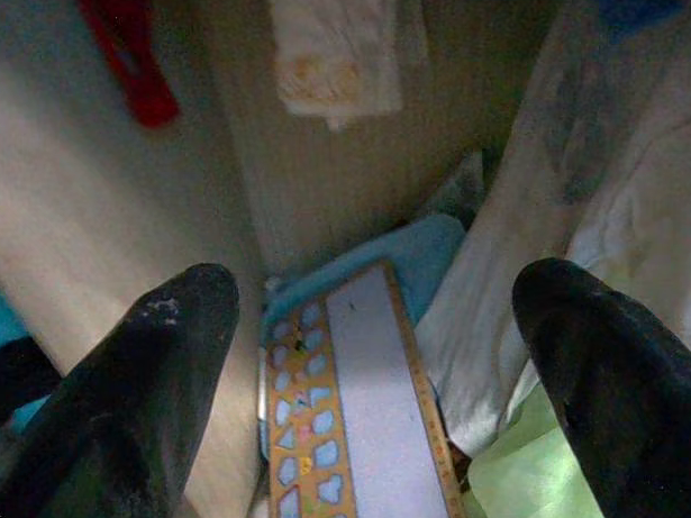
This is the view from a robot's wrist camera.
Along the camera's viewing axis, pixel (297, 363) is 22 in out.
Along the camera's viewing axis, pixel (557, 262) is 4 in out.
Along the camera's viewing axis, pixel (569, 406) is 3 in out.
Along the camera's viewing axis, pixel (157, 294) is 3 in out.
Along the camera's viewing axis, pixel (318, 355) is 21 in out.
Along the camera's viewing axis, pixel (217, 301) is 3 in out.
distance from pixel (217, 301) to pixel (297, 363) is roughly 19 in
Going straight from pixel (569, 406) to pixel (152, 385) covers 3 in.
